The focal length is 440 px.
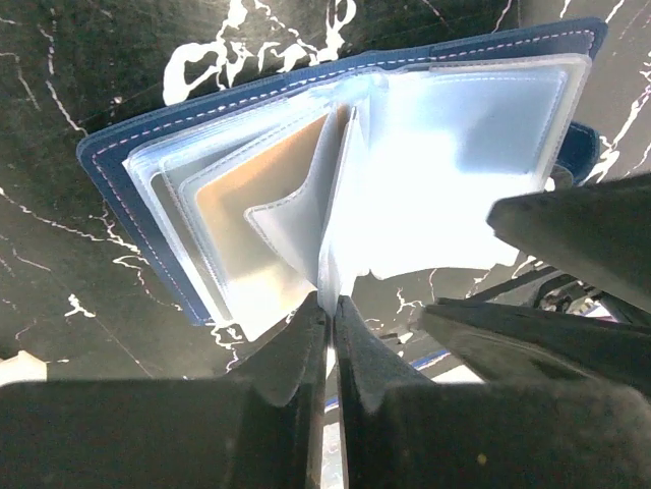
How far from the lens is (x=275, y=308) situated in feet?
0.599

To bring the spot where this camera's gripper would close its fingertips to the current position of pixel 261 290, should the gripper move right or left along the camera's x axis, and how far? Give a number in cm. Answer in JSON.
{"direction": "left", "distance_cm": 2.6}

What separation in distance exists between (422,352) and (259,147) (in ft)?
0.918

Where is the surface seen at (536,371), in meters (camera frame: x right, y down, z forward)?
(0.049, 0.029, 0.100)

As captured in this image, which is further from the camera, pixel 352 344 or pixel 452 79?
pixel 452 79

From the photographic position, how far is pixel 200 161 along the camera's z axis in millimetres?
124

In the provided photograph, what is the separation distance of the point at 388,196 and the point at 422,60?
0.048 meters

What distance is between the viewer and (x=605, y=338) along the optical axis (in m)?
0.085

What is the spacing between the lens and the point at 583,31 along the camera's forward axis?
0.431 ft

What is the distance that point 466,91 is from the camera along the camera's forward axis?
131 mm

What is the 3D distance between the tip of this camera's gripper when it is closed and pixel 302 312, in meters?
0.028

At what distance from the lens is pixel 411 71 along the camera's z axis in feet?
0.415

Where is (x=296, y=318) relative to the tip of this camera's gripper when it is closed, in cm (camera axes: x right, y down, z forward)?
(-0.9, 0.0, -3.3)

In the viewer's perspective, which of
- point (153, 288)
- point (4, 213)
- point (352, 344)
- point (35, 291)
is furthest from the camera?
point (153, 288)

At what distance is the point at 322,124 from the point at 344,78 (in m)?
0.015

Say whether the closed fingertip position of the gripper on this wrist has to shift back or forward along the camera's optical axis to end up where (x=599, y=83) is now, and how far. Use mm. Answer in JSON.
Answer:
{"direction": "forward", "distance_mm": 32}

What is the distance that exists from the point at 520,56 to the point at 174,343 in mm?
180

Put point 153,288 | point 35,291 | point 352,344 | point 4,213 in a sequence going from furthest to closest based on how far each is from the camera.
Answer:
point 153,288, point 35,291, point 4,213, point 352,344

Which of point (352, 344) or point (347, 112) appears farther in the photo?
point (347, 112)

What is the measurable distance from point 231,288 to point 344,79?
83mm

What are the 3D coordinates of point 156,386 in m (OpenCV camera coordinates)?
(-0.013, 0.011, 0.033)

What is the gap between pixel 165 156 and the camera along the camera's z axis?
0.119 meters

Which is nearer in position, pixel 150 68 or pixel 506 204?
pixel 150 68

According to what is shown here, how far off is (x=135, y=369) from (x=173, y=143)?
13.4cm

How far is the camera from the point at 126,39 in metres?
0.101

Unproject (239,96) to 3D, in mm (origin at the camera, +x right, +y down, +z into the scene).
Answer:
(-23, -39, 118)

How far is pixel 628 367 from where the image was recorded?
0.078 meters
